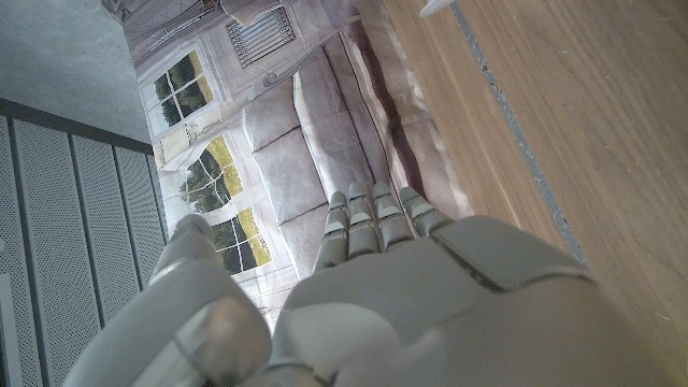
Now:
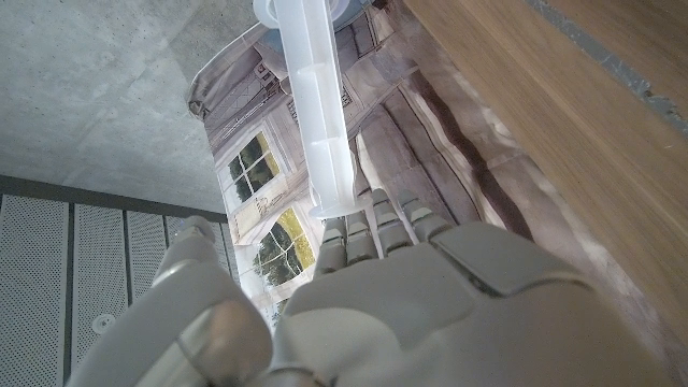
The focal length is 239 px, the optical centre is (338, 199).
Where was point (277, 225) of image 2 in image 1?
[207, 152]
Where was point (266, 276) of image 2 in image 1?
[192, 204]
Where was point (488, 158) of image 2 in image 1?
[403, 115]
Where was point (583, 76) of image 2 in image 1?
[460, 50]
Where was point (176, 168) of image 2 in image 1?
[86, 77]
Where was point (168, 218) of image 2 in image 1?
[76, 139]
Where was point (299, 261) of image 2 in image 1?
[227, 190]
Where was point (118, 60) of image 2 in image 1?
out of view
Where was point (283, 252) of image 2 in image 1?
[212, 181]
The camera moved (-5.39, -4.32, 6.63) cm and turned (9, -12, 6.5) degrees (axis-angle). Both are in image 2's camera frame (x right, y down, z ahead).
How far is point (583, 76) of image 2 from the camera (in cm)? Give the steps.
In image 1: (460, 50)
Lens distortion: small, but non-square pixels can throw off triangulation
Estimated depth ≈ 29.0 cm
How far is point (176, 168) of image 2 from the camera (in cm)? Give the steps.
In image 1: (86, 77)
Lens distortion: small, but non-square pixels can throw off triangulation
Estimated depth ≈ 133.8 cm
